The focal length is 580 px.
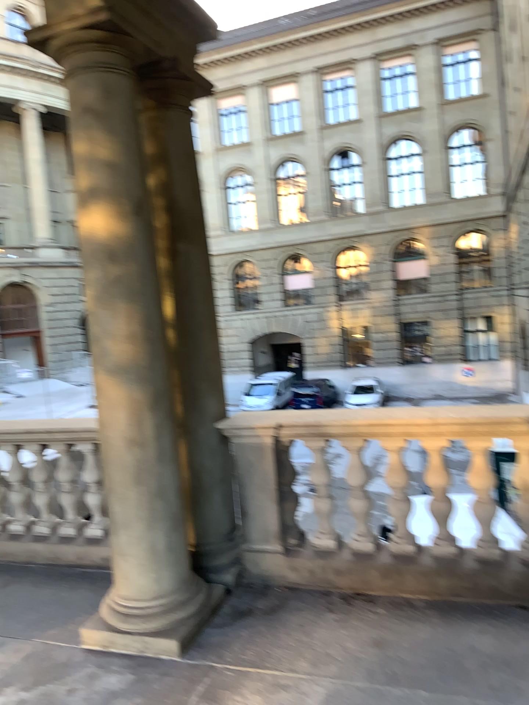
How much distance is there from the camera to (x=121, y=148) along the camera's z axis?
2.93 meters

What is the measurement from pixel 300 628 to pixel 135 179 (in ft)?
8.00

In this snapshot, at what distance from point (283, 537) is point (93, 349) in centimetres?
163

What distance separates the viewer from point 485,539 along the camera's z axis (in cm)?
320

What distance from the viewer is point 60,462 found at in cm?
409

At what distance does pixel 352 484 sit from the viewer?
3406mm

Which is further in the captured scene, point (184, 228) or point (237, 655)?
point (184, 228)

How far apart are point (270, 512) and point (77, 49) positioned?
271 cm

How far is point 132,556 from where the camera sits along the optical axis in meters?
3.00

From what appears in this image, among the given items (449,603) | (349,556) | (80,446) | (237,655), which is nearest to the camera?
(237,655)

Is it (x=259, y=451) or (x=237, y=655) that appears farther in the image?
(x=259, y=451)

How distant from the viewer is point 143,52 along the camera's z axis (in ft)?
10.0

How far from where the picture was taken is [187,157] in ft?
11.9

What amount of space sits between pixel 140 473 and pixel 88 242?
1.20m

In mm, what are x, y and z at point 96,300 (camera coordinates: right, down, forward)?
(-839, -224, 2936)

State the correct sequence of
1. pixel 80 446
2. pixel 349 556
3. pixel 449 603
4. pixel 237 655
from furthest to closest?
pixel 80 446
pixel 349 556
pixel 449 603
pixel 237 655

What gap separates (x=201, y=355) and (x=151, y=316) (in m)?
0.66

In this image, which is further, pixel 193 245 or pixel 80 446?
pixel 80 446

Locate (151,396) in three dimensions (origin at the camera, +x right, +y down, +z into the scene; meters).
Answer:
(-0.57, 0.27, 2.99)

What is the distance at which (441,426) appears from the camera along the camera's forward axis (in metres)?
3.13

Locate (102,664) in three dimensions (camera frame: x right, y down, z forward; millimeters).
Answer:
(-782, 1547, 2832)

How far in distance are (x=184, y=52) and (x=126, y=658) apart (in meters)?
3.30

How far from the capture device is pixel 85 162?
2.91 metres
